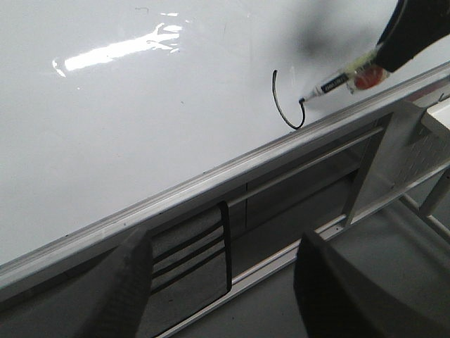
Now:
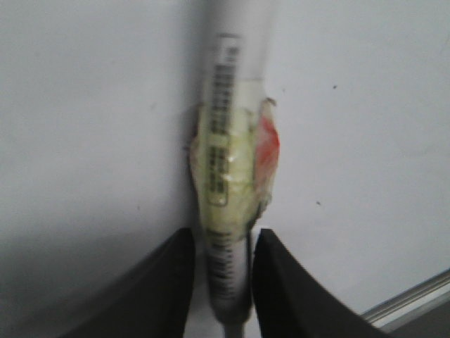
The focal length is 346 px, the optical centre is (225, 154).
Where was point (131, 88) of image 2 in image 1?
[98, 47]
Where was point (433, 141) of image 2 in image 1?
[230, 76]
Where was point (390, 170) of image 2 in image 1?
[213, 88]
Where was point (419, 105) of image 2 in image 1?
[219, 60]
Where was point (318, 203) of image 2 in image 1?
[182, 101]
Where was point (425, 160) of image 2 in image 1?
[230, 85]
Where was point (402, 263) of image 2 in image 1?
[234, 139]
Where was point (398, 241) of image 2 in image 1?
[228, 126]
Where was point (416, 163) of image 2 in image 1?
[225, 86]
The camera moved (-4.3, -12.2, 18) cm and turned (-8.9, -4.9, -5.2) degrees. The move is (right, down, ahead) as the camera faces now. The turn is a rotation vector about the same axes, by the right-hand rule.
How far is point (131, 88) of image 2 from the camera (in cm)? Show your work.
Same point in image 1: (98, 47)
Lens distortion: small
With the camera's turn undone = (98, 47) rotated by (8.9, 4.9, 5.2) degrees = (137, -22)
Shift in y = -22 - 88 = -110 px
Pixels from centre = -22 - 154 = -176 px
Depth = (focal length * move down - pixels from centre * move ahead) / shift = (346 * (-12.2) - (-176) * 18) / (-110) = (-4221.2 - (-3168)) / (-110) = -1053.2 / (-110) = 9.6 cm
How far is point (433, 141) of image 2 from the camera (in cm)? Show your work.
Same point in image 1: (230, 76)
Lens distortion: small
With the camera's turn undone = (230, 76) rotated by (8.9, 4.9, 5.2) degrees = (271, 19)
Shift in x = 271 - 433 = -162 px
Pixels from centre = 271 - 225 = 46 px
Depth = (focal length * move right - pixels from centre * move ahead) / shift = (346 * (-4.3) - 46 * 18) / (-162) = (-1487.8 - 828) / (-162) = -2315.8 / (-162) = 14.3 cm
